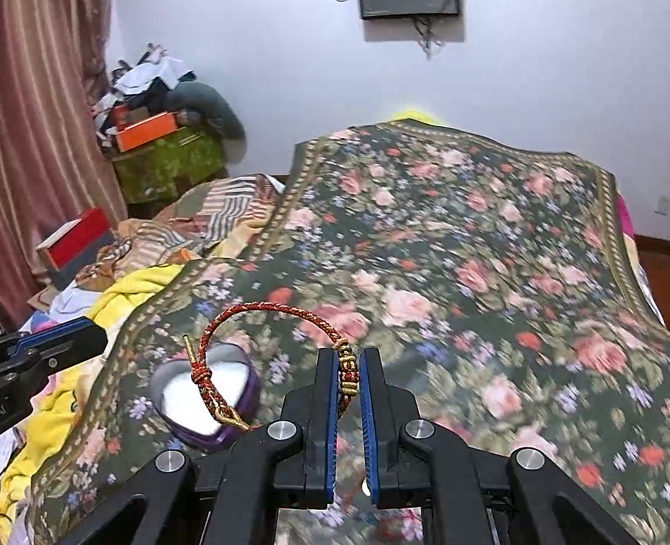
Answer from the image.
[request] How much distance lies between point (345, 55) and point (618, 262), point to point (centimeters)? No need to be exact.
[reply] 126 centimeters
[request] whats closer to the camera point (618, 262) or point (490, 2)
[reply] point (618, 262)
[request] what depth is point (114, 80) at
Answer in centimeters. No need to be exact.
[reply] 133 centimeters
[request] How much distance separates the camera from point (529, 0) (centimeters)? No need to be exact.
[reply] 88 centimeters
[request] Depth estimate for point (69, 73), please. Answer in centimeters. No need to be exact.
[reply] 119 centimeters
[request] From point (69, 73), how far is point (490, 2) (centimeters)? No need to be exact.
[reply] 190 centimeters
